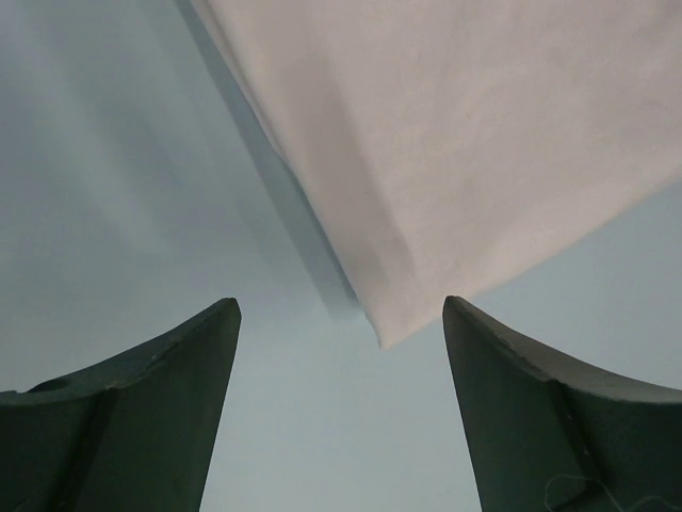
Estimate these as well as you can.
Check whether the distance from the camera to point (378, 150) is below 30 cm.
Yep.

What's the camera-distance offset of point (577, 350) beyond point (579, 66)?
6.2 cm.

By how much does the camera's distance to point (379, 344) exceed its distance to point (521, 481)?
12.2 cm.

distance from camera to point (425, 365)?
22.7 cm.

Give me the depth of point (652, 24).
20.0 cm.

